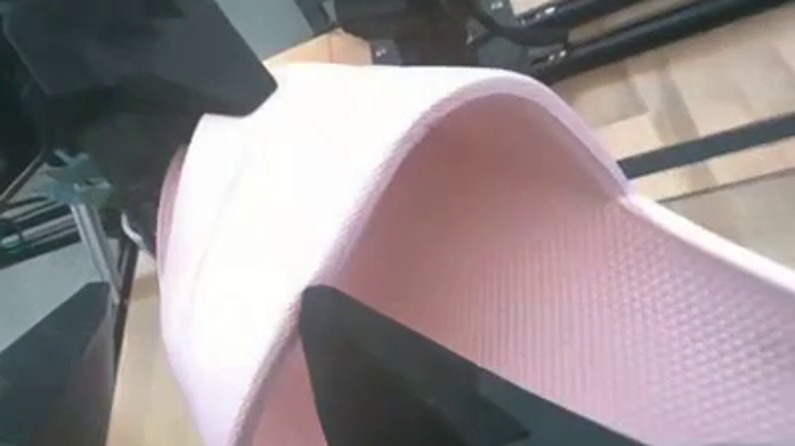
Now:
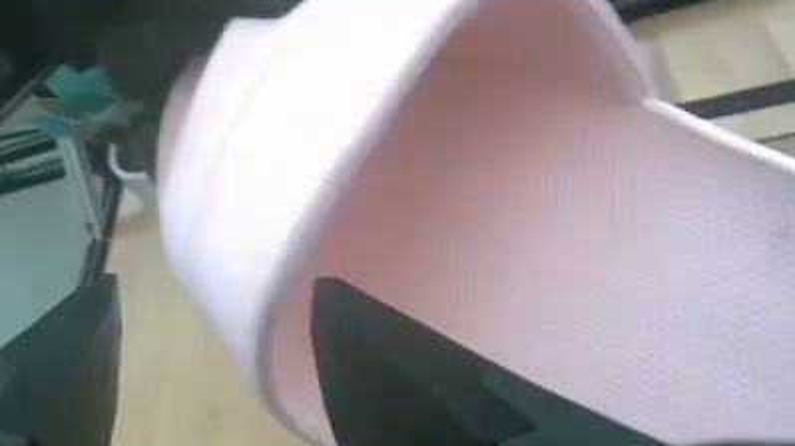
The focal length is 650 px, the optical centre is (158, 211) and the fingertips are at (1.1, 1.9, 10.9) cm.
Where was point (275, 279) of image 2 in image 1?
[265, 367]
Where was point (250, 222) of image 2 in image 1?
[241, 313]
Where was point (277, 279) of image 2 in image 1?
[267, 367]
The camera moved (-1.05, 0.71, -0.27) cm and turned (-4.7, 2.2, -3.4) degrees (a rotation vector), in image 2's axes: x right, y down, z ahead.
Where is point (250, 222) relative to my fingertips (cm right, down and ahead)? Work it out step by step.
In image 1: (241, 313)
Lens distortion: small
With the camera's turn undone = (241, 313) rotated by (4.7, -2.2, 3.4) degrees = (211, 263)
Shift in y = 263 - 222 = 41 px
Pixels from centre = 263 - 211 = 52 px
Depth = (focal length * move down - pixels from centre * move ahead) / shift = (650 * 0.71 - 52 * (-0.27)) / 41 = (461.5 - (-14.04)) / 41 = 475.54 / 41 = 11.6 cm
Right of the camera = (x - centre x) * depth / focal length = (250 - 158) * 11.6 / 650 = 1.6 cm
Down from the camera = (y - centre y) * depth / focal length = (222 - 211) * 11.6 / 650 = 0.2 cm
Offset = (right, down, depth) - fingertips = (1.6, 0.2, 11.6) - (1.1, 1.9, 10.9) = (0.5, -1.7, 0.7) cm
Would closing now pinch that exact spot? maybe
